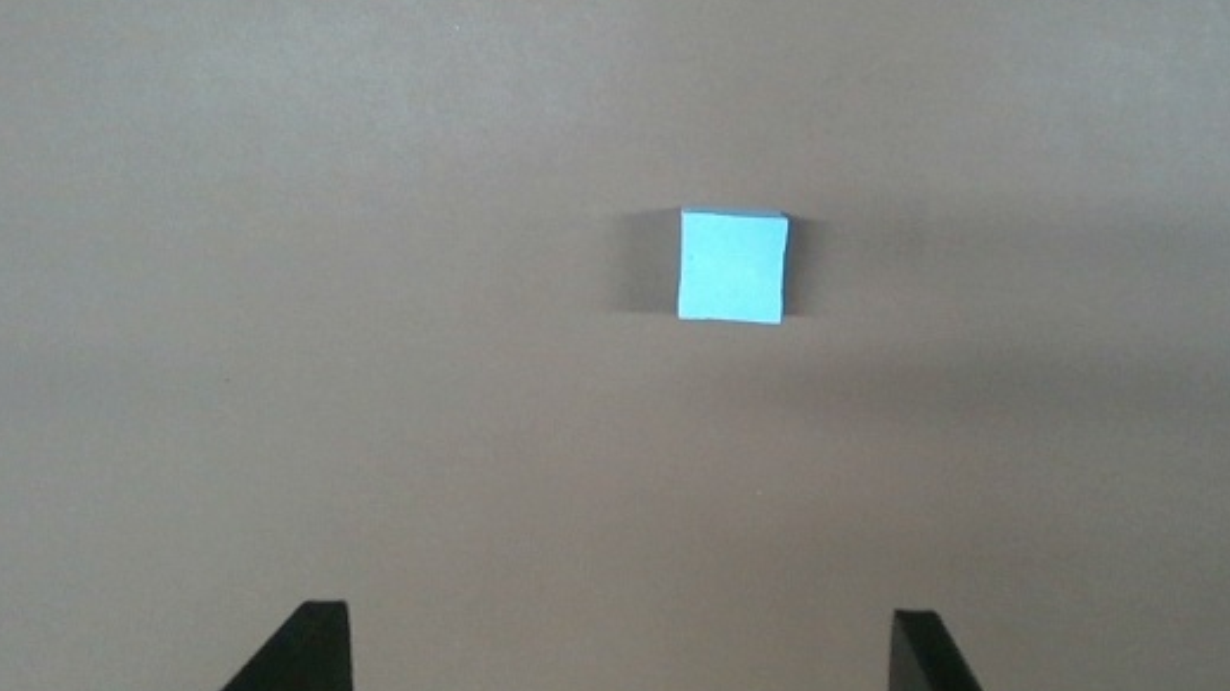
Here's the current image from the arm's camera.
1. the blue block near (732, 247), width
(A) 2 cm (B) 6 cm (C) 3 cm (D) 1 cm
(B) 6 cm
